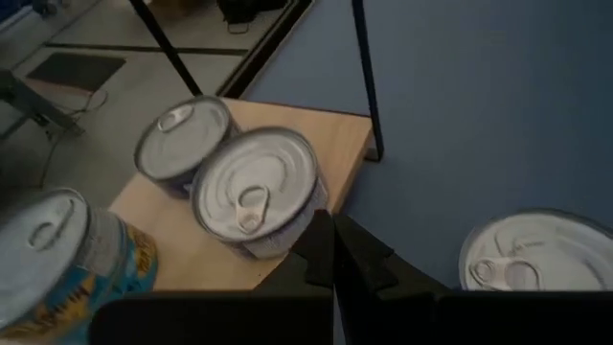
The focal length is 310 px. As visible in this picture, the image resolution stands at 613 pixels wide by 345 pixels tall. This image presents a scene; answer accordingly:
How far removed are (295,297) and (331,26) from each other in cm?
43.1

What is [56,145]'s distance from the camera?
7.173 ft

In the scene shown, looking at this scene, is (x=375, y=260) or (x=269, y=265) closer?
(x=375, y=260)

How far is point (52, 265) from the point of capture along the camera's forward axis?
0.16 meters

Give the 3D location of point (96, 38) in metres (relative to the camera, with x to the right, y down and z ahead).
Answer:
(-2.220, -1.429, 3.207)

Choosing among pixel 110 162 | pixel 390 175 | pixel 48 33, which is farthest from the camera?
pixel 48 33

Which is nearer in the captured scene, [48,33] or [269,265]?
[269,265]

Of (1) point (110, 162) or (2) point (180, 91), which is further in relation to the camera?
(2) point (180, 91)

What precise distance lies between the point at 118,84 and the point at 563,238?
114.55 inches

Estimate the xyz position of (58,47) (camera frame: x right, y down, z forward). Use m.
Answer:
(-2.751, -1.411, 3.381)

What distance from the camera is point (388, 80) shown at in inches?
12.55

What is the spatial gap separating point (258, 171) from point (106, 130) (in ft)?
7.66

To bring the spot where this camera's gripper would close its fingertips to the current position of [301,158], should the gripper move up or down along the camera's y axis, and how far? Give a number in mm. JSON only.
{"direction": "up", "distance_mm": 30}

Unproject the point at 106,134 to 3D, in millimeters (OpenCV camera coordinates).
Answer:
(-1349, -273, 2057)

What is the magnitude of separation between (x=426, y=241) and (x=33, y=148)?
296.0cm

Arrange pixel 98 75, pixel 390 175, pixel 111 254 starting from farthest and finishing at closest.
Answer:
pixel 98 75, pixel 390 175, pixel 111 254

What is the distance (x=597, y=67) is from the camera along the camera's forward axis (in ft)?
0.82

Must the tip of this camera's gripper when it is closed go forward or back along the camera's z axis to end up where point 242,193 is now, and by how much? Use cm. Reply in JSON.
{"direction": "forward", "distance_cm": 8.4}

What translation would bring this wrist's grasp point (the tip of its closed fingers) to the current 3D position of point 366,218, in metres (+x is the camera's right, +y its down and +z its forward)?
(0.034, 0.014, 0.130)

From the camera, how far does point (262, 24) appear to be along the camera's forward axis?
7.453 ft

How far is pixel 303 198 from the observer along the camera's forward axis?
176 mm

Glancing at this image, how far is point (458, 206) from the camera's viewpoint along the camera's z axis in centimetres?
22.2

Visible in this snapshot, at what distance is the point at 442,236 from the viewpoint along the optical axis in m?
0.21

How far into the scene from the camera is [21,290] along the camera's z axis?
0.16 m

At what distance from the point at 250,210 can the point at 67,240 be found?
0.336 ft

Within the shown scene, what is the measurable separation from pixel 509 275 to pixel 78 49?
13.625 feet

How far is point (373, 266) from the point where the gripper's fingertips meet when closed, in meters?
0.04
